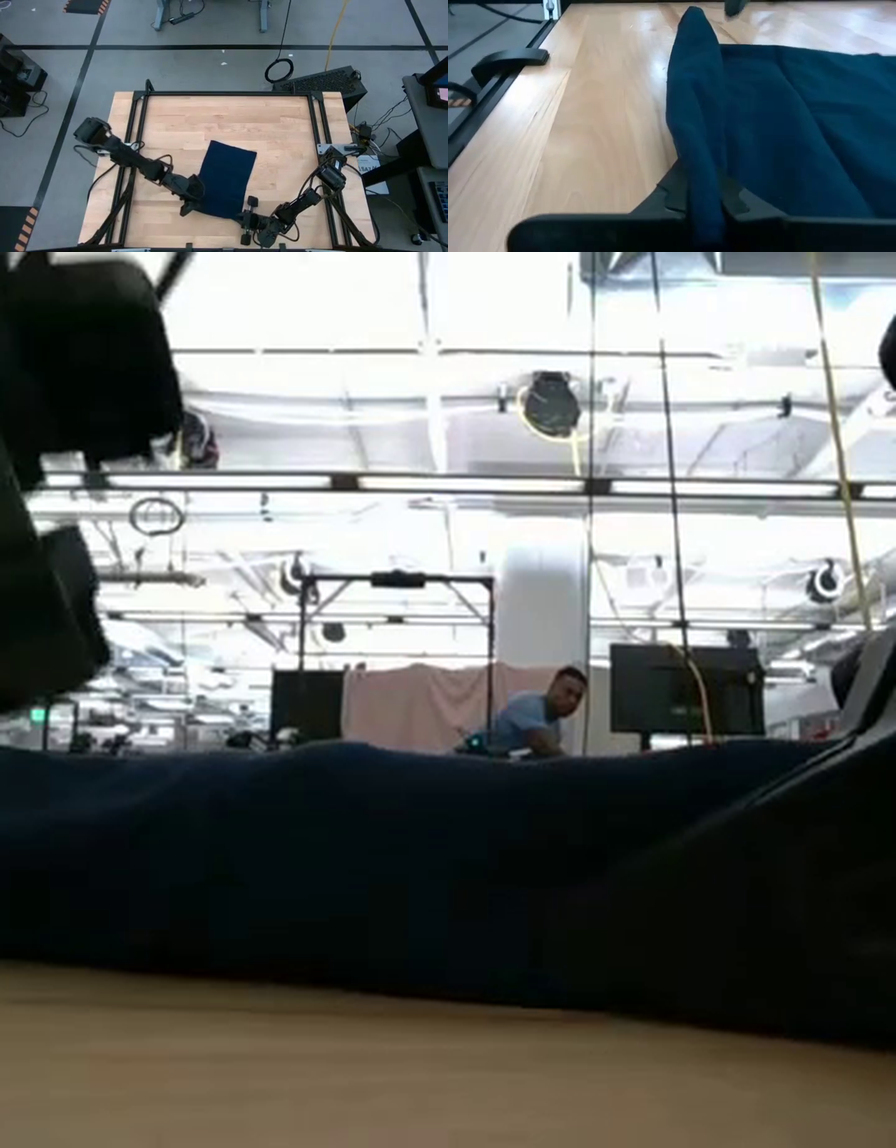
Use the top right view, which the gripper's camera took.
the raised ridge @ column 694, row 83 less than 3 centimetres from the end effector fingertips no
